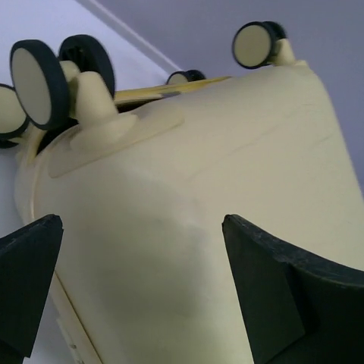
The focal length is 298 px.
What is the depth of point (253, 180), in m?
0.218
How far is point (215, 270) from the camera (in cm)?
17.6
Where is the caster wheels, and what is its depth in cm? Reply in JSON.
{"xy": [37, 80], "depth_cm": 17.1}
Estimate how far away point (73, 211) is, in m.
0.181
